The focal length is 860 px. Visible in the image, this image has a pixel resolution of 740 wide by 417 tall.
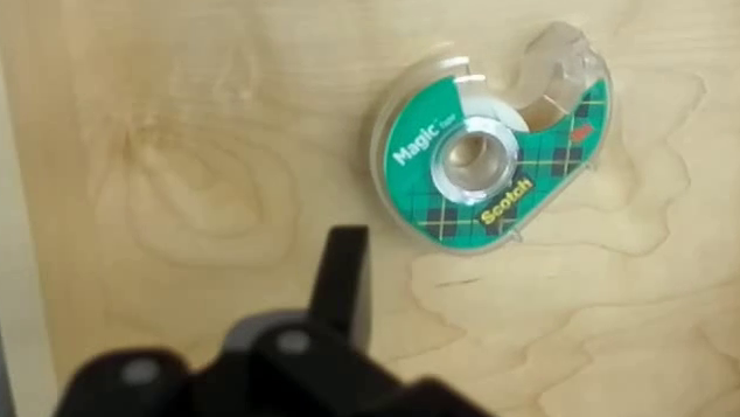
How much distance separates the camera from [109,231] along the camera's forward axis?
333mm

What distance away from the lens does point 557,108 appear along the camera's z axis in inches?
12.66

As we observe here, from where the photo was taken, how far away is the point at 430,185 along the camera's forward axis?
316mm

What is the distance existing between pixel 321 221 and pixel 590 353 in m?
0.143

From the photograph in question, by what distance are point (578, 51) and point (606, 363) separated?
157mm

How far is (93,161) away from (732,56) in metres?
0.258

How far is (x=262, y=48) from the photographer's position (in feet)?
1.033

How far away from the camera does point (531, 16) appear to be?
0.327m

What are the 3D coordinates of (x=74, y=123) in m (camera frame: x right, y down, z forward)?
(-0.103, -0.030, 0.309)

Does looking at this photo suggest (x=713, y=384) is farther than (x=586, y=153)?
Yes

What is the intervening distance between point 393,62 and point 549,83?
6.1 cm

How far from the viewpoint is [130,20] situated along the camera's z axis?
30.5cm

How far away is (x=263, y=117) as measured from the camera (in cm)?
32.5

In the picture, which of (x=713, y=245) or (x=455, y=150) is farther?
(x=713, y=245)

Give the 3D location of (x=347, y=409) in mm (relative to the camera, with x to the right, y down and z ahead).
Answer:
(-2, 22, 97)

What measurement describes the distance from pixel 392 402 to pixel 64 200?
216 millimetres

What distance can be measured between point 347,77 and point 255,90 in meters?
0.035

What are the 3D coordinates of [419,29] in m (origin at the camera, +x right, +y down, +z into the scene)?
(0.019, -0.068, 0.322)

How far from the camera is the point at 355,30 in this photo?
31.8cm

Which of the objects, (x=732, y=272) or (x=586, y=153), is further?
(x=732, y=272)

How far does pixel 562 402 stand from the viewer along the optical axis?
0.400 m
